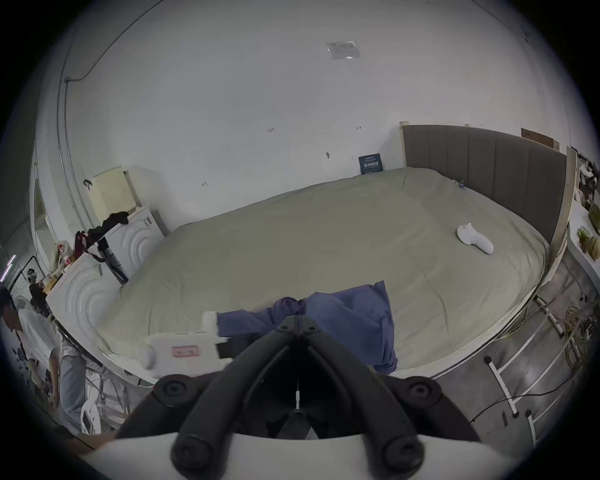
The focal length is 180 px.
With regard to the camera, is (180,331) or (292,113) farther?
(292,113)

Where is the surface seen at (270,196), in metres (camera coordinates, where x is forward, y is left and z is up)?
(1.298, 0.225, 0.334)

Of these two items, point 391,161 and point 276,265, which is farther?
point 391,161

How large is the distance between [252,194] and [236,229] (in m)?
0.513

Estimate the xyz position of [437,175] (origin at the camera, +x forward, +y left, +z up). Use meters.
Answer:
(0.706, -0.720, 0.340)

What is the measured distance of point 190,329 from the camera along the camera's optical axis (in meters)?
0.380

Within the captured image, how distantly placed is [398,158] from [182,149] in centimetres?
168.1

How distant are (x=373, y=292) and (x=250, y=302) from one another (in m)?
0.296

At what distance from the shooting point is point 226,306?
43.1 centimetres

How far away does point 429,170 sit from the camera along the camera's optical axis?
78.5 cm

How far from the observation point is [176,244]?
980mm

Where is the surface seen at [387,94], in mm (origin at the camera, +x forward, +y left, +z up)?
(890, -628, 1050)

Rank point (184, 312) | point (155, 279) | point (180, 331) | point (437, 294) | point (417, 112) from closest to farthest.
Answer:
point (437, 294)
point (180, 331)
point (184, 312)
point (155, 279)
point (417, 112)

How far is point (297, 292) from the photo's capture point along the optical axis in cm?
41.9

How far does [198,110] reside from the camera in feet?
3.054

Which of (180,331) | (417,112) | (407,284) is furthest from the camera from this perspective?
(417,112)

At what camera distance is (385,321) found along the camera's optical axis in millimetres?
247

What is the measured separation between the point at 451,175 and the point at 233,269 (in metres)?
1.059

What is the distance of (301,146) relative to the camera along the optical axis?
1.119m

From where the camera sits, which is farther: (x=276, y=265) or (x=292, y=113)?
(x=292, y=113)

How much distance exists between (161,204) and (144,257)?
529 mm

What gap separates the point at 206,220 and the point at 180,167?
19.81 inches

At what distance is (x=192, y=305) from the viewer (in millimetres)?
460
